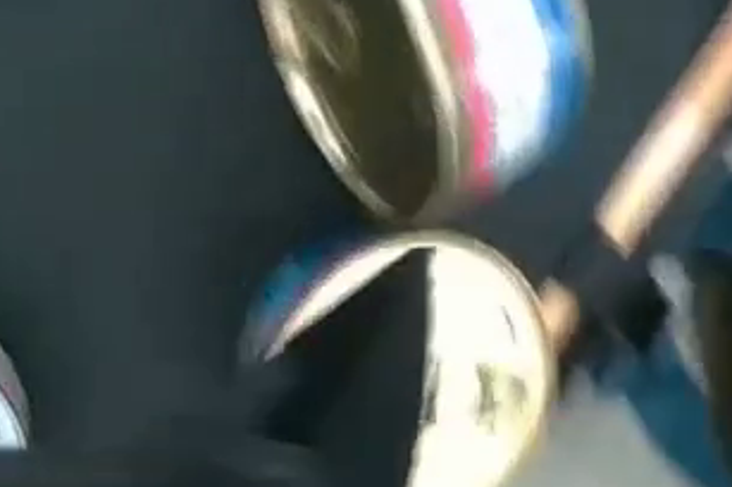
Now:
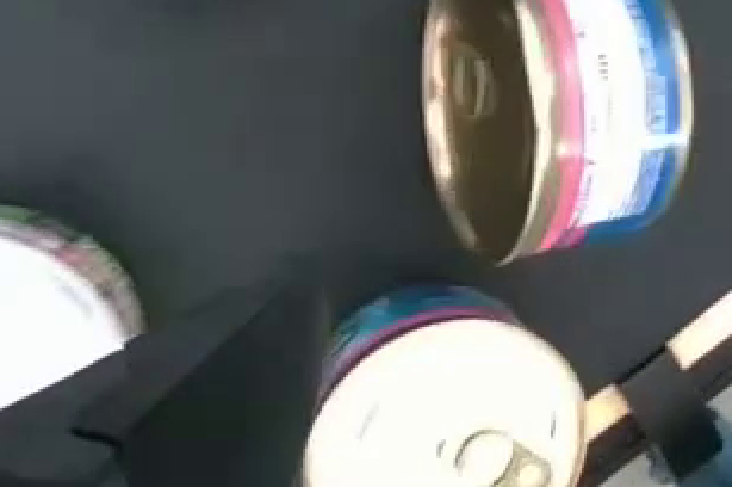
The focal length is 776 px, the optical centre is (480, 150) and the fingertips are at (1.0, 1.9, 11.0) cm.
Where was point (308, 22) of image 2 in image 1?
out of view
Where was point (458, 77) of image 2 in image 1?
[316, 30]
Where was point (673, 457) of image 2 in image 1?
[631, 329]
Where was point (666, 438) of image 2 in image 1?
[619, 311]
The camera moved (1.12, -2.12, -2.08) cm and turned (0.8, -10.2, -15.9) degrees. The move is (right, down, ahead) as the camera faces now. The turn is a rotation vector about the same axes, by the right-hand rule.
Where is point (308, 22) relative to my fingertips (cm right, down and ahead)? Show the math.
In image 1: out of view, so can't triangulate
Depth ≈ 23.8 cm
Right of the camera = (x - centre x) * depth / focal length = (308 - 480) * 23.8 / 776 = -5.3 cm
Down from the camera = (y - centre y) * depth / focal length = (22 - 150) * 23.8 / 776 = -3.9 cm
Offset = (right, down, depth) - fingertips = (-5.3, -3.9, 23.8) - (1.0, 1.9, 11.0) = (-6.3, -5.8, 12.8) cm
Between the fingers? no
